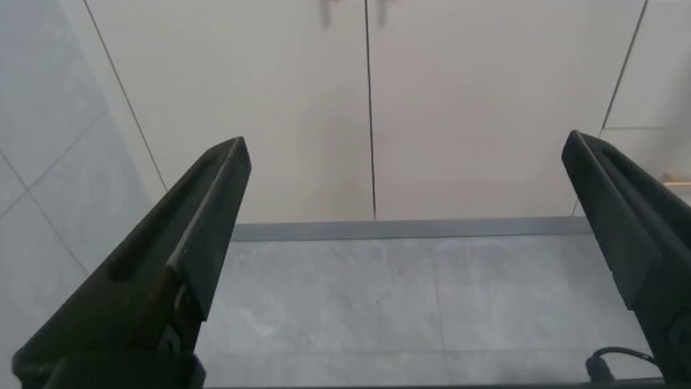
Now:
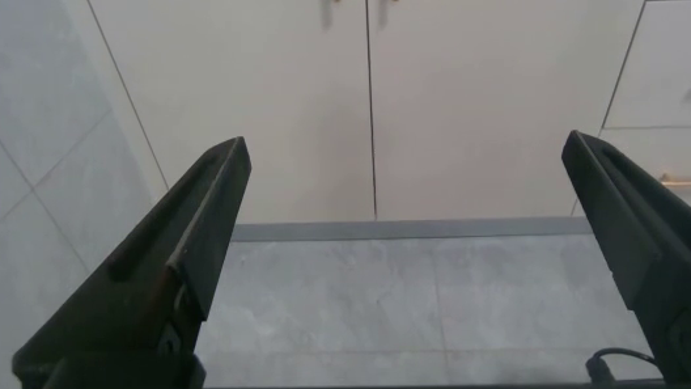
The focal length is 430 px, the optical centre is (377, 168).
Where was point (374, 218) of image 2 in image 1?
[374, 218]
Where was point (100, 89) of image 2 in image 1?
[97, 89]
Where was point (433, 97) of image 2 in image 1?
[433, 97]
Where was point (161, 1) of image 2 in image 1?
[158, 1]
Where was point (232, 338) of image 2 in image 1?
[231, 339]
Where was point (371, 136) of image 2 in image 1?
[370, 136]
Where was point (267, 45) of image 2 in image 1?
[266, 44]
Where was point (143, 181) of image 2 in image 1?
[141, 183]
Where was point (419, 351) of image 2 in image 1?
[419, 352]
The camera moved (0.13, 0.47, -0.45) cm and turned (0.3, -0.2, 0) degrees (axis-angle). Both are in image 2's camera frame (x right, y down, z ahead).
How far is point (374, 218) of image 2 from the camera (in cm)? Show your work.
Same point in image 1: (374, 218)
Lens distortion: small
Corrected for the turn = (374, 218) rotated by (-0.3, 0.2, 0) degrees = (375, 220)
Disparity in y = 220 - 218 = 2 px, too small to triangulate
Estimated depth ≈ 92.6 cm
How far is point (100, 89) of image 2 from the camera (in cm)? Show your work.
Same point in image 1: (97, 89)
Lens distortion: small
Corrected for the turn = (97, 89) rotated by (-0.3, 0.2, 0) degrees = (99, 92)
Disparity in y = 92 - 89 = 3 px, too small to triangulate
Estimated depth ≈ 72.0 cm
